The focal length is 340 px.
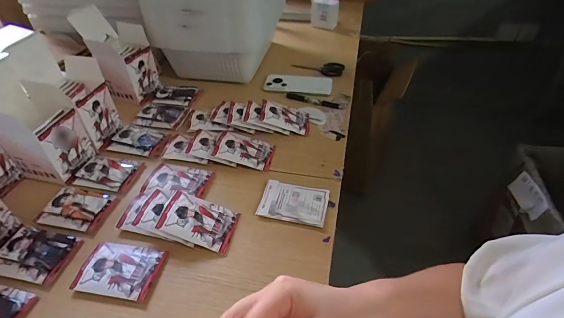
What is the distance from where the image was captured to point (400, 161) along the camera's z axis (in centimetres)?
169.7

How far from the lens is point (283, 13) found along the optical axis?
1.127 m

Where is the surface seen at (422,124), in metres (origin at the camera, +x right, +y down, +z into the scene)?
(0.675, -0.165, 1.622)

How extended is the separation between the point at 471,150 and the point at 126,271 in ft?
5.679

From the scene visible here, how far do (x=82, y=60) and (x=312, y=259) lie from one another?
1.785ft

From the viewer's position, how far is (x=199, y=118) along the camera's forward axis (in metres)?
0.699

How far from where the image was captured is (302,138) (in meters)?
0.667

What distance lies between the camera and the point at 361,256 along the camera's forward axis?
1.499 metres

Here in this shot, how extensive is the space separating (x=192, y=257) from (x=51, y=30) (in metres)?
0.789

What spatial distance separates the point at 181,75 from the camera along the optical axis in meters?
0.843

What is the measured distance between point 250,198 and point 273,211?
58 millimetres

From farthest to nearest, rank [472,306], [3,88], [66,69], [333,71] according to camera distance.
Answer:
[333,71] → [66,69] → [3,88] → [472,306]

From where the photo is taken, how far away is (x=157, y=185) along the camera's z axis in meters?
0.559

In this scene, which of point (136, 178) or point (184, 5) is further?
point (184, 5)

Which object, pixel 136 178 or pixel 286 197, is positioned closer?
pixel 286 197

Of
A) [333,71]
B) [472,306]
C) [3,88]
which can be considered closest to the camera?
[472,306]

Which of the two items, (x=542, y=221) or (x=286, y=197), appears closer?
(x=286, y=197)

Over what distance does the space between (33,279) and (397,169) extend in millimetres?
1576

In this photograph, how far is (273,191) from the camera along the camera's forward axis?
0.543 m

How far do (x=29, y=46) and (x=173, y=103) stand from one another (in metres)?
0.269

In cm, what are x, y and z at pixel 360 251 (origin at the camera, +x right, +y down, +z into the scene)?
(35.6, 41.7, 152.2)

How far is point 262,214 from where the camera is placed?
20.31 inches

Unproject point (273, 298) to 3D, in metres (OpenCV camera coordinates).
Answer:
(-0.007, 0.107, 0.259)
